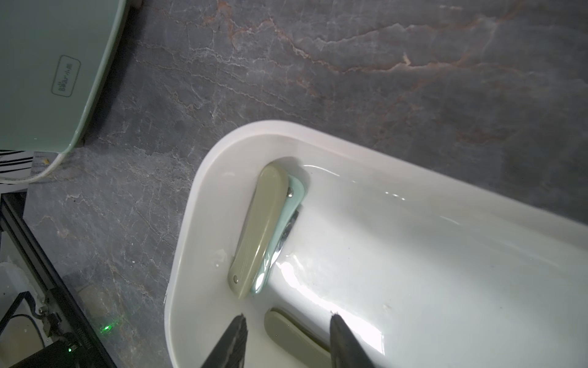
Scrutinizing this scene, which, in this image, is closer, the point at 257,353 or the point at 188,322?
the point at 188,322

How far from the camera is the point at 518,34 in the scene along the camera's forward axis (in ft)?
0.343

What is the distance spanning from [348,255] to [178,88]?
0.204 meters

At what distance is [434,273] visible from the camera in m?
0.125

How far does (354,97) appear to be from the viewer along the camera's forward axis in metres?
0.137

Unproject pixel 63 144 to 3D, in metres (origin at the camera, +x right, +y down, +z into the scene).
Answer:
(-0.255, -0.041, 0.233)

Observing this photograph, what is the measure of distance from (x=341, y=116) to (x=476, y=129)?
75 millimetres

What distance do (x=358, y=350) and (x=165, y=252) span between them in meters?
0.216

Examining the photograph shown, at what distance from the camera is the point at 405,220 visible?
12.9cm

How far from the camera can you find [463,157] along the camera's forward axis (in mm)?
116

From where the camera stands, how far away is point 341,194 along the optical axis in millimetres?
143

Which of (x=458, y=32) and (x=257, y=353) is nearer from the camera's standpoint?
(x=458, y=32)

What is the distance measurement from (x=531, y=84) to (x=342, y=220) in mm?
117

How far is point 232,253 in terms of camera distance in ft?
0.533

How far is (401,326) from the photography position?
133 mm

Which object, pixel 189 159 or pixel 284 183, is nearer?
pixel 284 183

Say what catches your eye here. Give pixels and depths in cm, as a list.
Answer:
- white storage box [190, 223]: 12.1 cm
- olive folded fruit knife [257, 232]: 14.9 cm

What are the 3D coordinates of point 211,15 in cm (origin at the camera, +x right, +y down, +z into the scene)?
(-6.5, -13.4, 17.7)
